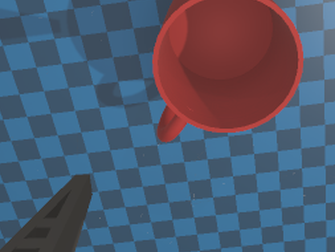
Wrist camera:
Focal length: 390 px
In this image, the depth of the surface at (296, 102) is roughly 31.9 centimeters.
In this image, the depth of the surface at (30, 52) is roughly 31.7 centimeters.
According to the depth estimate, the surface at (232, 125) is 24.0 centimeters from the camera.
